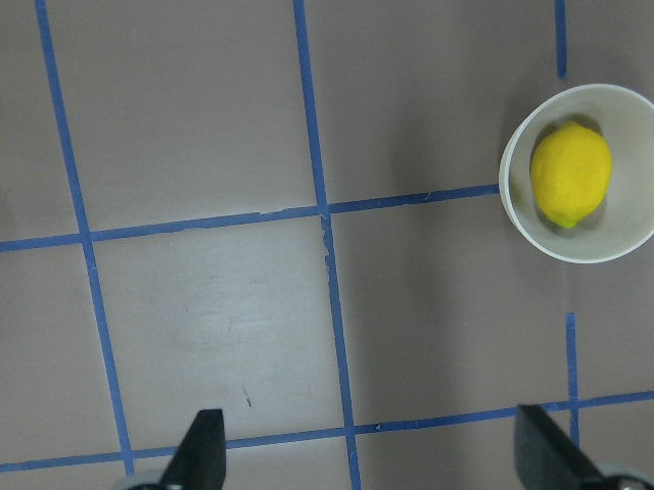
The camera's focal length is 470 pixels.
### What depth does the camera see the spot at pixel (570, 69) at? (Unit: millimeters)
454

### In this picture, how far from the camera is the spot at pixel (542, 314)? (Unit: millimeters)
489

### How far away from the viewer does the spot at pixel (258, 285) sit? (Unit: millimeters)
482

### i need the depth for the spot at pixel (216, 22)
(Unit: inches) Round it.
17

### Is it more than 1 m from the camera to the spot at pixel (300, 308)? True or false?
False

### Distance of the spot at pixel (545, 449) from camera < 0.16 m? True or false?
True

